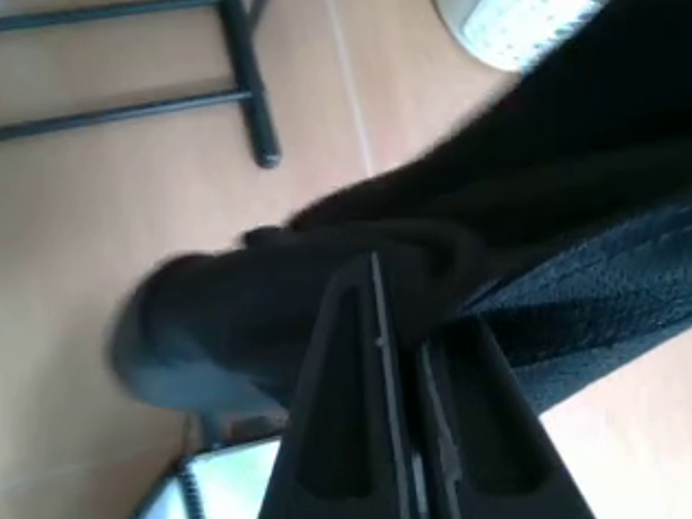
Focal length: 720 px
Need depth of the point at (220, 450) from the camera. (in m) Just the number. 0.893
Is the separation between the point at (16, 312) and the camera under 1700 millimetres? Yes.
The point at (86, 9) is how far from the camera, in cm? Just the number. 116.6
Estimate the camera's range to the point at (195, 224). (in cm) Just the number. 118.3
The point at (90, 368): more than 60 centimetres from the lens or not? Yes.
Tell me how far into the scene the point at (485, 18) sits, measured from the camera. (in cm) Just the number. 124.4
